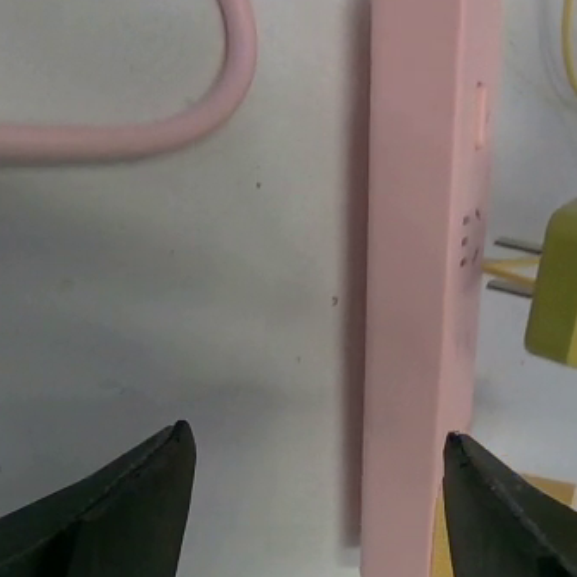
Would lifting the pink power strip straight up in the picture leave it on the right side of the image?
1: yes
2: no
1
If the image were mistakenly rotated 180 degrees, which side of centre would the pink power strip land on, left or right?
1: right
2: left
2
